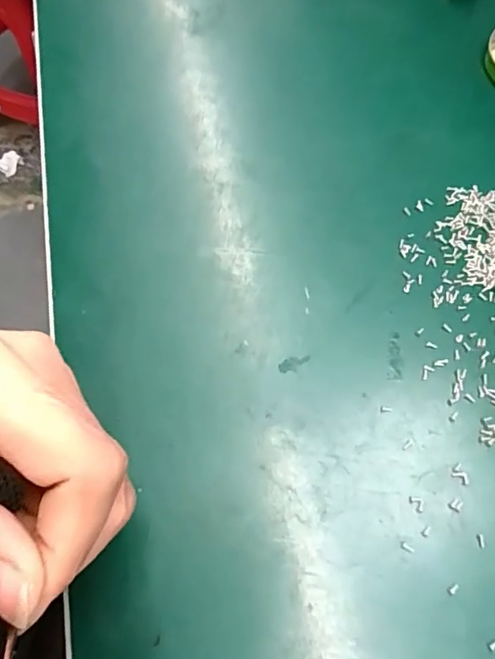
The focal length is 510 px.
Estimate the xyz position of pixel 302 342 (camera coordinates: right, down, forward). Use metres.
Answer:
(0.025, 0.005, 0.226)

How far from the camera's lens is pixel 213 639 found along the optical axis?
18.2 centimetres

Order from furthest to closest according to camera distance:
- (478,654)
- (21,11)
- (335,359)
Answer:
(21,11) → (335,359) → (478,654)

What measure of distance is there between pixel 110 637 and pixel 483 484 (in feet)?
0.48

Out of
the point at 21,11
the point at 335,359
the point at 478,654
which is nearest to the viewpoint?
the point at 478,654

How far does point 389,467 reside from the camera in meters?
0.20

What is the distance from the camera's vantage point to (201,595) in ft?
0.61

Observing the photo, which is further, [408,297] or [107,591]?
[408,297]

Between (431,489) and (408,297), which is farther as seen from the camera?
(408,297)

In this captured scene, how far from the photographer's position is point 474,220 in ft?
0.81

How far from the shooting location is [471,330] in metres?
0.22

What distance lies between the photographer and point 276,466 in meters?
0.20

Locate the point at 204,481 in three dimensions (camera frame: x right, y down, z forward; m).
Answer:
(-0.016, 0.059, 0.203)

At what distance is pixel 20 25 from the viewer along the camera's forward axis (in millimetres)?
956

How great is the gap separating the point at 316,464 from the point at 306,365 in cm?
4.2

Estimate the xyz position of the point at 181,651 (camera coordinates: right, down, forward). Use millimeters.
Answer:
(-22, 110, 180)

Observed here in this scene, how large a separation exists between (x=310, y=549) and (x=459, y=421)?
0.257ft

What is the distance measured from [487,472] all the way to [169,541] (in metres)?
0.12

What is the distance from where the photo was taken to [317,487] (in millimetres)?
201

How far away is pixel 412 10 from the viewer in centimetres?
32.3

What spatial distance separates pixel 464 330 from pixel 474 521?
0.259ft

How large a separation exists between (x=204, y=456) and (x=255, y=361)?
45 millimetres

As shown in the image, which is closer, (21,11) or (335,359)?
(335,359)
